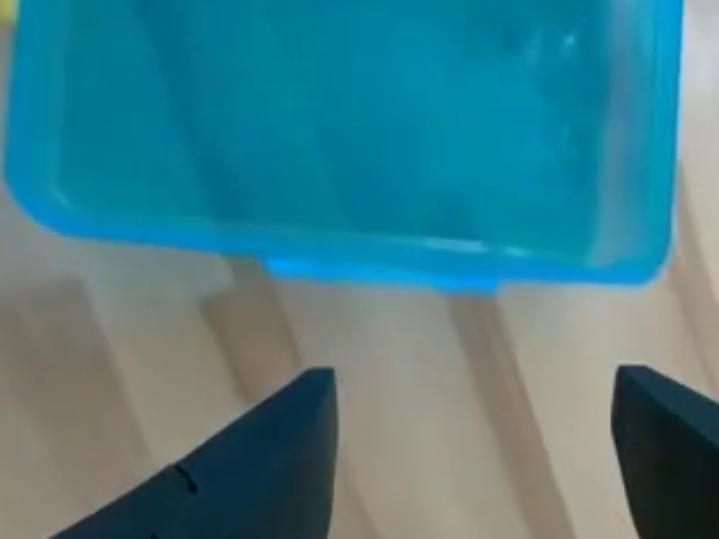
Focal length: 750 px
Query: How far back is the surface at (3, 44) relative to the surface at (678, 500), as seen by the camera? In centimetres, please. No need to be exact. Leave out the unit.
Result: 15
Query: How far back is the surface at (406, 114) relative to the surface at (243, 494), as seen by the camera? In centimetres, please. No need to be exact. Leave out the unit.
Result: 20
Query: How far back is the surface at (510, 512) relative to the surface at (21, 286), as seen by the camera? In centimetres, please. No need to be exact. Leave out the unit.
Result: 5
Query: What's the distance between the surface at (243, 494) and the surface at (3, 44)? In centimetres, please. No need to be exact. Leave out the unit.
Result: 21
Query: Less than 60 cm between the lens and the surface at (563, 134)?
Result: yes
